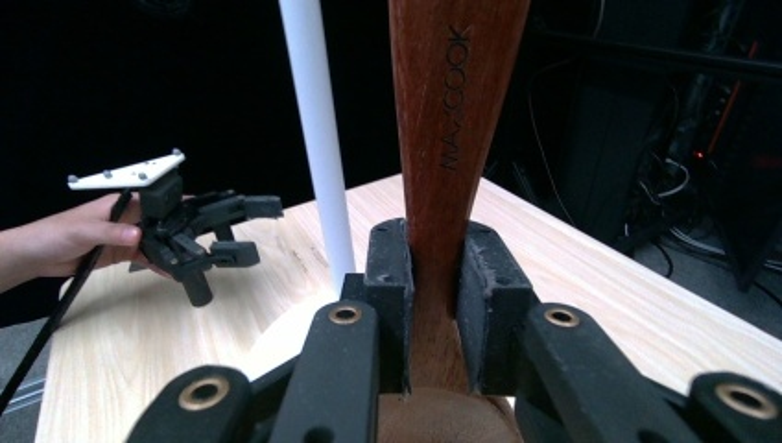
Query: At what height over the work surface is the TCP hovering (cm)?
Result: The drop is 25.2cm.
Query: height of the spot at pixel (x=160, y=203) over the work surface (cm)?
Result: It's 13.4cm up.
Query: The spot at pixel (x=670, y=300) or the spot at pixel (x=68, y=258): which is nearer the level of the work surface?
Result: It's the spot at pixel (x=670, y=300).
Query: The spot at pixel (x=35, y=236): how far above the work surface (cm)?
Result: Its height is 11.7cm.
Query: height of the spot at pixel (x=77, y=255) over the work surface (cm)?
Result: It's 9.3cm up.
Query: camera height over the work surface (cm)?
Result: It's 32.2cm up.
